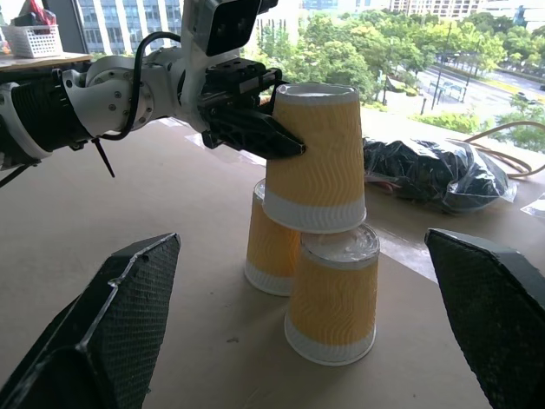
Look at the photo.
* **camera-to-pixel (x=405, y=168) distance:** 42.2 cm
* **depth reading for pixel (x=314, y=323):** 23.4 cm
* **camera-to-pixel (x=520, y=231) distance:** 36.0 cm
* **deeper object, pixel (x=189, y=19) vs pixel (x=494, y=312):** pixel (x=189, y=19)
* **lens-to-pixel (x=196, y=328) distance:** 26.4 cm
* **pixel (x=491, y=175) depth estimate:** 38.6 cm
